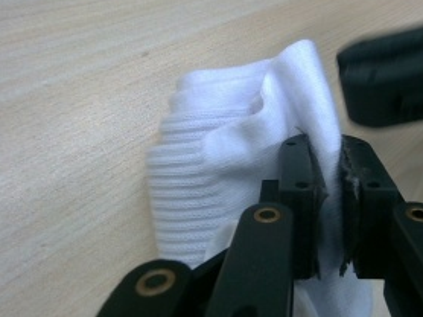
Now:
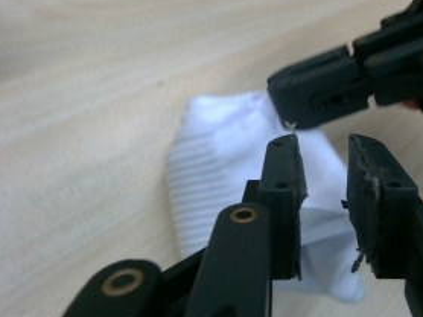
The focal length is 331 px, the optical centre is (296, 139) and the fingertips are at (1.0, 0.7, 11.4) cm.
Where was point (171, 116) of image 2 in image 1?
[158, 96]
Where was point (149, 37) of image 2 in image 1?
out of view
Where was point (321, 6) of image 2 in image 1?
out of view
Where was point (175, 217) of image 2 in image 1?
[159, 225]
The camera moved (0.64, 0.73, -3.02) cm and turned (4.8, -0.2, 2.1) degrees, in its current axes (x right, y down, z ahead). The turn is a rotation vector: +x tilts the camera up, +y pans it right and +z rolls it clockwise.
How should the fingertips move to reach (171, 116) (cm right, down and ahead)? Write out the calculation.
Same point in image 1: (158, 96)
Lens distortion: small
Corrected for the turn = (158, 96) rotated by (-4.8, 0.2, -2.1) degrees = (159, 129)
Shift in y = 129 - 116 = 13 px
Pixels from centre = 129 - 139 = -10 px
Depth = (focal length × move down - pixels from centre × move ahead) / shift = (331 × 0.73 - (-10) × (-3.02)) / 13 = (241.63 - 30.2) / 13 = 211.43 / 13 = 16.3 cm
Right of the camera = (x - centre x) × depth / focal length = (171 - 296) × 16.3 / 331 = -6.2 cm
Down from the camera = (y - centre y) × depth / focal length = (116 - 139) × 16.3 / 331 = -1.1 cm
From the fingertips = (right, down, depth) - fingertips = (-6.2, -1.1, 16.3) - (1.0, 0.7, 11.4) = (-7.2, -1.8, 4.9) cm
Between the fingers? no
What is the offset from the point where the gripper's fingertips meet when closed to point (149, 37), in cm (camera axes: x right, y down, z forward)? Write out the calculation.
Same point in image 1: out of view, so can't triangulate
Estimated depth ≈ 18.3 cm
Right of the camera = (x - centre x) × depth / focal length = (149 - 296) × 18.3 / 331 = -8.1 cm
Down from the camera = (y - centre y) × depth / focal length = (37 - 139) × 18.3 / 331 = -5.6 cm
From the fingertips = (right, down, depth) - fingertips = (-8.1, -5.6, 18.3) - (1.0, 0.7, 11.4) = (-9.1, -6.3, 6.9) cm
Between the fingers? no
